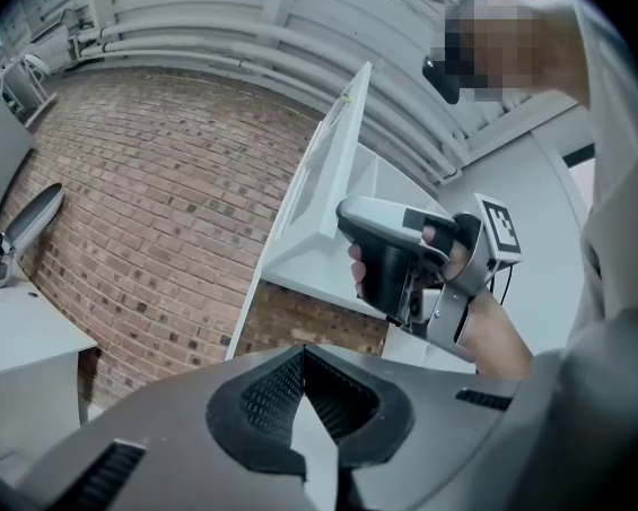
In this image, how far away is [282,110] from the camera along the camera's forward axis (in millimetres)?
957

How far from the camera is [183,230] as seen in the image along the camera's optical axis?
1.956 ft

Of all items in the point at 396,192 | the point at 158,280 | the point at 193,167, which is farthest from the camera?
the point at 396,192

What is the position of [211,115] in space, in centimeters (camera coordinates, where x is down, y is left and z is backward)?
(-84.2, 61.2, -73.7)

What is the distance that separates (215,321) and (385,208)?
0.718 metres

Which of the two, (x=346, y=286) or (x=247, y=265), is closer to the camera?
(x=247, y=265)

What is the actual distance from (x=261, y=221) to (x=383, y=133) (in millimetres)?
1156

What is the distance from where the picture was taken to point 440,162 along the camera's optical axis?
1149 millimetres

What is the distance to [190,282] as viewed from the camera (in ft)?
1.881

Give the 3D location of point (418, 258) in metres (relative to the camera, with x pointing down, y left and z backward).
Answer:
(0.002, -0.099, -0.159)

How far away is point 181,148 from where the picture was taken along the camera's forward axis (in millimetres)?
639

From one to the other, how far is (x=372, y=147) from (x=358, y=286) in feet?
4.818

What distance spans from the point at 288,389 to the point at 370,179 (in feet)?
2.354

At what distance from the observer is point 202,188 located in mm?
661

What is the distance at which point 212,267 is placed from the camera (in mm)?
623

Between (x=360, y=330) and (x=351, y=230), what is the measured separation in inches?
32.36

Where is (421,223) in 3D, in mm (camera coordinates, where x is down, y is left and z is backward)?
(-27, -87, -134)

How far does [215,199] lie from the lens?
677 millimetres

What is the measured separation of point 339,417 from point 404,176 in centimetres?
93.1

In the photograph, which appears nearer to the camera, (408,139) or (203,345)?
(203,345)

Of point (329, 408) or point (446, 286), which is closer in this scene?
point (329, 408)

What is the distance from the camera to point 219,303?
0.608 meters

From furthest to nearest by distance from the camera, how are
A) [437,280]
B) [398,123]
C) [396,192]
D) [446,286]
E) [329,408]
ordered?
[398,123] > [396,192] > [437,280] > [446,286] > [329,408]
